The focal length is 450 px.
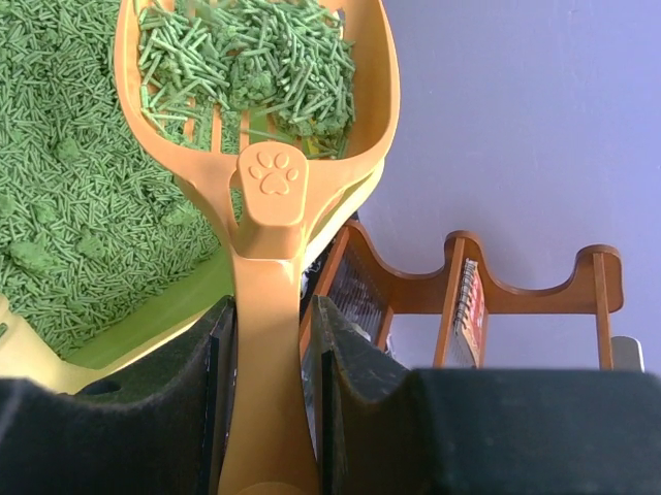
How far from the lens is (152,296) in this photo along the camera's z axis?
31.7cm

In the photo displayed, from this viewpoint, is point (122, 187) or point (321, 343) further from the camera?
point (122, 187)

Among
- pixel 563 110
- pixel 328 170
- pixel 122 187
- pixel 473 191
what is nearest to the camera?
pixel 328 170

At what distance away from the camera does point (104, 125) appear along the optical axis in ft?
0.96

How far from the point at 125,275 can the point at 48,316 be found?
5.6cm

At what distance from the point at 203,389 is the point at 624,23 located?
0.58 meters

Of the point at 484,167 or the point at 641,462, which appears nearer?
the point at 641,462

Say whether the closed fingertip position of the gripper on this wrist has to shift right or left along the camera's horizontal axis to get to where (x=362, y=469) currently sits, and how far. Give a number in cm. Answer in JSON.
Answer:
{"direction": "right", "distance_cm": 2.3}

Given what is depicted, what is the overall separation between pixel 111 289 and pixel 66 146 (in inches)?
3.77

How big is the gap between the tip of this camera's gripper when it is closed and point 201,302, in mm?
171

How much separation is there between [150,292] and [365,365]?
266 mm

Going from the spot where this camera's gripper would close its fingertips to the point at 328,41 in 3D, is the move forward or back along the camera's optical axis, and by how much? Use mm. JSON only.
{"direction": "forward", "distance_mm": 33}

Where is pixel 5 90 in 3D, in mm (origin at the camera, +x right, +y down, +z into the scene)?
(-188, -91, 245)

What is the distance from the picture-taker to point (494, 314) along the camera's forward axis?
2.028 feet

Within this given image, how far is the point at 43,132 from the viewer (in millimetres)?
266

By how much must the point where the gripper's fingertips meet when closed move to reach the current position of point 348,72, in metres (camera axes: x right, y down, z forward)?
(0.026, -0.090, 0.035)

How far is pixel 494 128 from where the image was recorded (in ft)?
1.88

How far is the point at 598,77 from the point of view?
1.684 feet

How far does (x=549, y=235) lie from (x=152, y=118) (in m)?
0.55

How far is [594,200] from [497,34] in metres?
0.23

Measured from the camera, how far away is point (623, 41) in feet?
1.62

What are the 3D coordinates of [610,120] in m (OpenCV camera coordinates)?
(0.312, -0.142, 0.521)

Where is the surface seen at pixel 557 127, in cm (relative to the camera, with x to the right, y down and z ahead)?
(26.5, -14.1, 54.5)

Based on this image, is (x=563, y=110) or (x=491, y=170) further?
(x=491, y=170)

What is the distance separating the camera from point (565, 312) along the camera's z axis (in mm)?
567

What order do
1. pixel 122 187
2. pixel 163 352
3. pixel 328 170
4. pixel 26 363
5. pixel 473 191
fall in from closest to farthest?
1. pixel 163 352
2. pixel 328 170
3. pixel 26 363
4. pixel 122 187
5. pixel 473 191

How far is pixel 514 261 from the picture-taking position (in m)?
0.62
